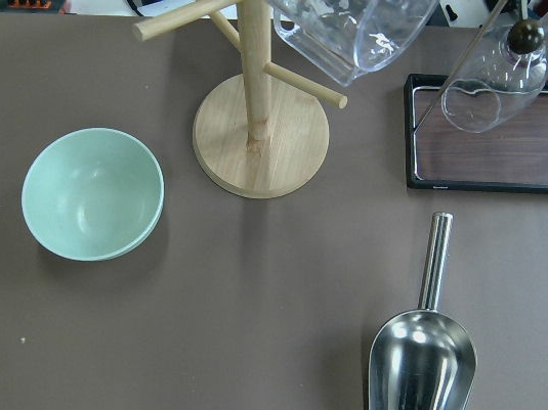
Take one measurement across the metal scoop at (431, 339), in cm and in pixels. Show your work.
Real size ~ 8.6 cm
Edge pixels: (374, 339), (470, 339)
Apparent size = 470 - 374 = 96 px
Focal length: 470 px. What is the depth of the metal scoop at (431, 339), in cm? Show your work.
Depth = focal length * real size / apparent size = 470 * 8.6 / 96 = 42.1 cm
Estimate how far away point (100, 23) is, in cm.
56.4
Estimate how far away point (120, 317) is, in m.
0.478
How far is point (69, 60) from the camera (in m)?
0.551
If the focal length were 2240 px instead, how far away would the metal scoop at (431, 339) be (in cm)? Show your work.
Depth = focal length * real size / apparent size = 2240 * 8.6 / 96 = 200.7 cm
